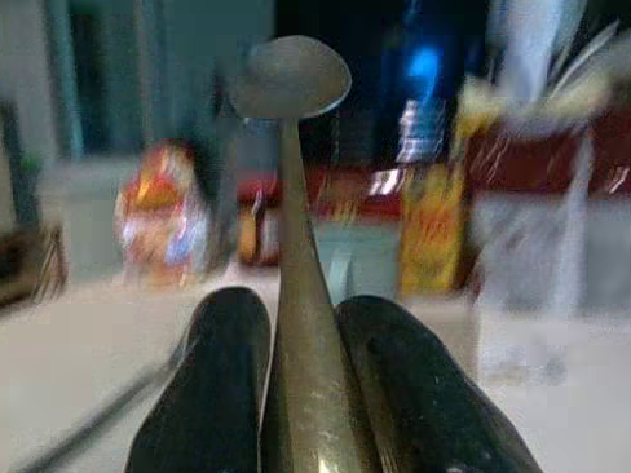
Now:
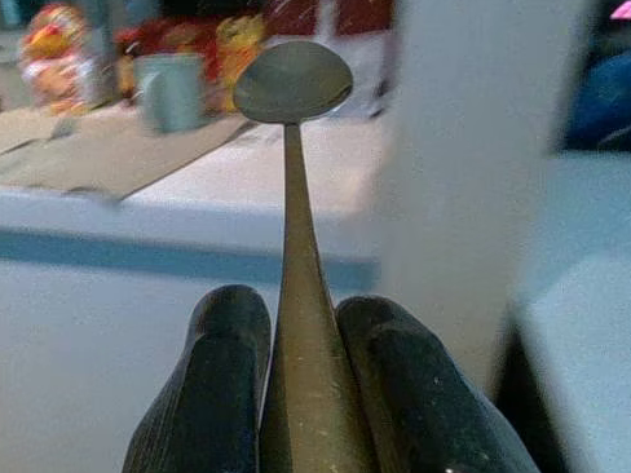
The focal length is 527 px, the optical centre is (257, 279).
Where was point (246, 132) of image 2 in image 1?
[478, 350]
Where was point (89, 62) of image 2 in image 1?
[204, 221]
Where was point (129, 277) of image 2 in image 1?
out of view
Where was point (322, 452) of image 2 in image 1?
moved
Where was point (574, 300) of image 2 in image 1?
out of view
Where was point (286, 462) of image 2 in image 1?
on the gripper
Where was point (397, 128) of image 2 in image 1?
out of view
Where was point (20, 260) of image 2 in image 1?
out of view
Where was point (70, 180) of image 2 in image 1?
out of view
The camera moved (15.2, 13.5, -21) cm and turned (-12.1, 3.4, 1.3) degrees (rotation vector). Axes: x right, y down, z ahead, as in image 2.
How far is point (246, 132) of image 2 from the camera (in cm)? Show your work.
In image 1: (478, 350)
Lens distortion: small
Corrected for the turn = (478, 350) rotated by (12.1, -3.4, -1.3) degrees = (441, 233)
Shift in x = 441 - 246 = 195 px
Pixels from centre = 441 - 257 = 184 px
Depth = (focal length · move right - pixels from centre · move ahead) / shift = (527 · 15.2 - 184 · (-21)) / 195 = (8010.4 - (-3864)) / 195 = 11874.4 / 195 = 60.9 cm
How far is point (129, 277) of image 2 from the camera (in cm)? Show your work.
In image 1: out of view, so can't triangulate
Depth by eye ≈ 45.0 cm
